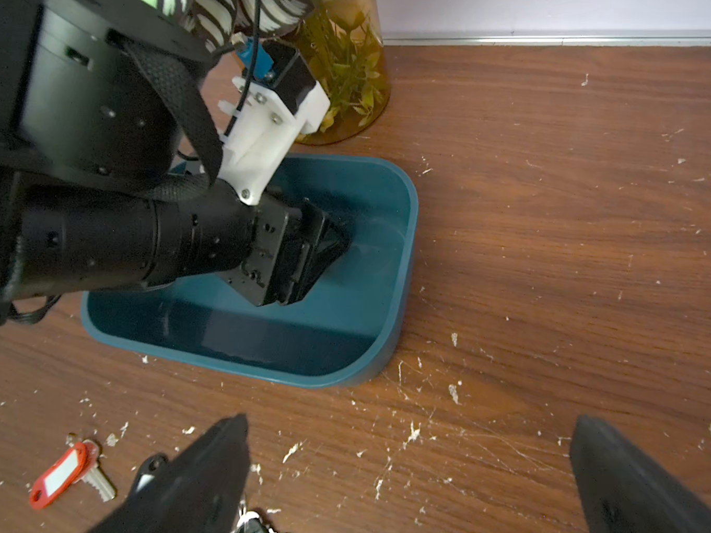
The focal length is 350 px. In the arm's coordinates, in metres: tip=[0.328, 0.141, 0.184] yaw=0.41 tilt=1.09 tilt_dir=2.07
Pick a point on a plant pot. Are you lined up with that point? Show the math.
Plant pot: pixel (339, 40)
Spot straight below the gripper: (438, 480)
Offset right in the picture ≈ -0.063 m
Offset up in the picture ≈ 0.321 m
Picture right, in the arm's axes = (cos(yaw), sin(yaw)) = (cos(0.41), sin(0.41)) = (0.917, 0.399)
Picture up, in the arm's axes = (-sin(yaw), cos(yaw)) = (-0.399, 0.917)
Move = offset right × picture right + offset up × picture up = -0.063 × (0.917, 0.399) + 0.321 × (-0.399, 0.917) = (-0.186, 0.269) m
New position = tip + move = (0.328, 0.141) + (-0.186, 0.269) = (0.142, 0.410) m
Distance to move = √((-0.186)² + 0.269²) = 0.327 m
Lined up (within 0.02 m)? 0.327 ≥ 0.02, so no
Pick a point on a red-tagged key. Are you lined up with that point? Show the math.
Red-tagged key: pixel (78, 461)
Spot straight below the gripper: (438, 480)
Offset right in the picture ≈ -0.273 m
Offset up in the picture ≈ 0.011 m
Picture right, in the arm's axes = (cos(yaw), sin(yaw)) = (cos(0.41), sin(0.41)) = (0.917, 0.399)
Picture up, in the arm's axes = (-sin(yaw), cos(yaw)) = (-0.399, 0.917)
Move = offset right × picture right + offset up × picture up = -0.273 × (0.917, 0.399) + 0.011 × (-0.399, 0.917) = (-0.255, -0.099) m
New position = tip + move = (0.328, 0.141) + (-0.255, -0.099) = (0.073, 0.042) m
Distance to move = √((-0.255)² + (-0.099)²) = 0.274 m
Lined up (within 0.02 m)? 0.274 ≥ 0.02, so no
